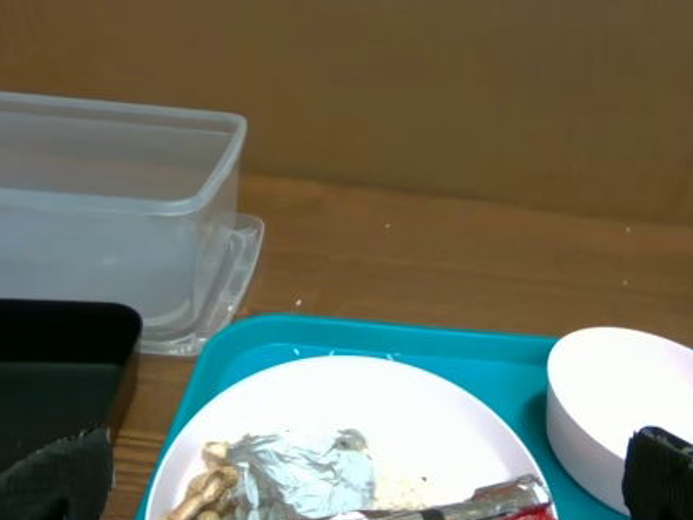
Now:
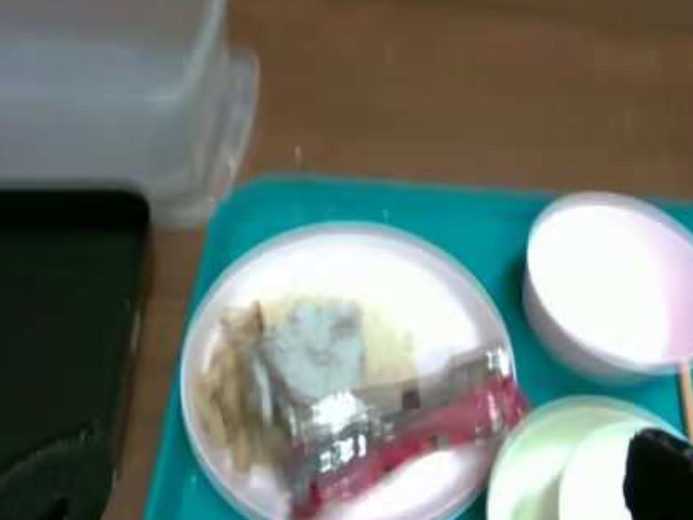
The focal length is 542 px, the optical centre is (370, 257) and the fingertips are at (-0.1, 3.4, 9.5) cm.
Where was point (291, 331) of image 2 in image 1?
[291, 439]
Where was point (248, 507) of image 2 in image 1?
out of view
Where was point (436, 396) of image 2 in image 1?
[466, 518]
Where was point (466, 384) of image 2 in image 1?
[498, 513]
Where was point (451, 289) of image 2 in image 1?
[470, 421]
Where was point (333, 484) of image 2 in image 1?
out of view
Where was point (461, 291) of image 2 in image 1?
[481, 423]
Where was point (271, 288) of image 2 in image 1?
[265, 414]
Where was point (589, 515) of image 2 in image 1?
out of view
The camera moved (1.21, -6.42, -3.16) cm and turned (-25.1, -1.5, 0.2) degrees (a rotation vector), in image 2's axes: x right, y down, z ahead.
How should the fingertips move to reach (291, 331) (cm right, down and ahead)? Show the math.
Same point in image 1: (291, 439)
Lens distortion: small
With the camera's turn undone = (291, 439) rotated by (25.1, 1.5, -0.2) degrees = (309, 195)
Disparity in y = 195 - 331 = -136 px
Pixels from centre = 195 - 257 = -62 px
Depth = (focal length * move down - pixels from centre * move ahead) / disparity = (542 * (-6.42) - (-62) * (-3.16)) / (-136) = (-3479.64 - 195.92) / (-136) = -3675.56 / (-136) = 27.0 cm
Right of the camera = (x - centre x) * depth / focal length = (291 - 370) * 27.0 / 542 = -3.9 cm
Down from the camera = (y - centre y) * depth / focal length = (331 - 257) * 27.0 / 542 = 3.7 cm
Offset = (right, down, depth) - fingertips = (-3.9, 3.7, 27.0) - (-0.1, 3.4, 9.5) = (-3.8, 0.3, 17.5) cm
Between the fingers? no
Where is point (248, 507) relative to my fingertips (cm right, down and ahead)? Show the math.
Same point in image 1: out of view, so can't triangulate
Depth: about 25.8 cm
Right of the camera = (x - centre x) * depth / focal length = (248 - 370) * 25.8 / 542 = -5.8 cm
Down from the camera = (y - centre y) * depth / focal length = (507 - 257) * 25.8 / 542 = 11.9 cm
Offset = (right, down, depth) - fingertips = (-5.8, 11.9, 25.8) - (-0.1, 3.4, 9.5) = (-5.7, 8.5, 16.3) cm
Between the fingers? no
